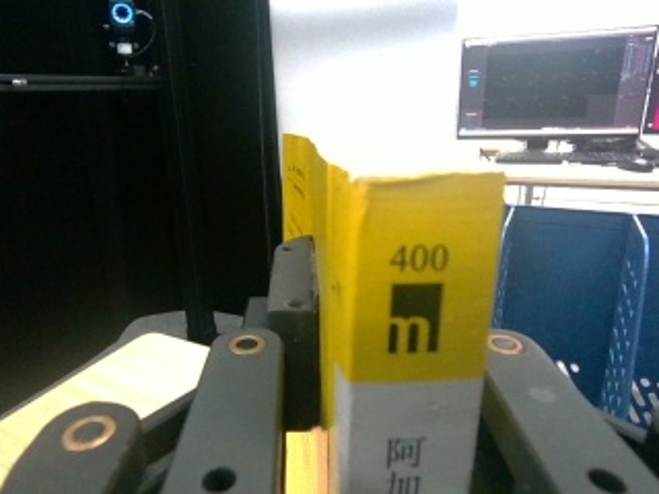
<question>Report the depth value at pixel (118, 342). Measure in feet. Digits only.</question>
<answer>5.2</answer>
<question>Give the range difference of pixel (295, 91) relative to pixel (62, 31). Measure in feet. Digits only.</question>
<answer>2.1</answer>
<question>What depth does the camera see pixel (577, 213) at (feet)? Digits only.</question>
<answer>1.2</answer>
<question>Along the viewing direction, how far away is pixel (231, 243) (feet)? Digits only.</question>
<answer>5.5</answer>
